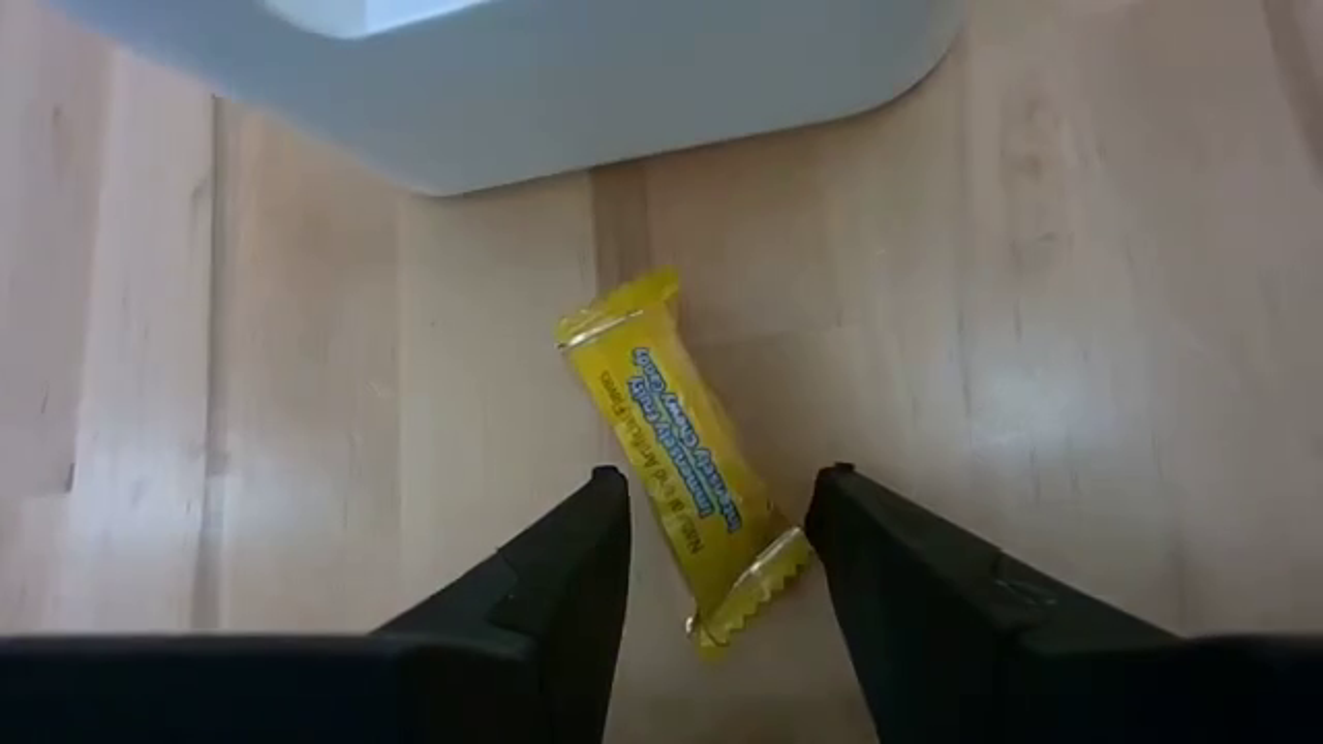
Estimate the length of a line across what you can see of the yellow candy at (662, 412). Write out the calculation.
Real span ≈ 5.4 cm
Edges: (606, 299), (758, 604)
Apparent span = √((758 - 606)² + (604 - 299)²) = 341 px
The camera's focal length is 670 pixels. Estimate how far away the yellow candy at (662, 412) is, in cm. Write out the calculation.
Distance = focal length × real span / apparent span = 670 × 5.4 / 341 = 10.6 cm
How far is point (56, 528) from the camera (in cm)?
15.1
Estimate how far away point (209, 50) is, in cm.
8.4
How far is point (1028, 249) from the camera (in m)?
0.108
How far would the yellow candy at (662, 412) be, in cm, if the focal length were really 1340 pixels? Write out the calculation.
Distance = focal length × real span / apparent span = 1340 × 5.4 / 341 = 21.2 cm
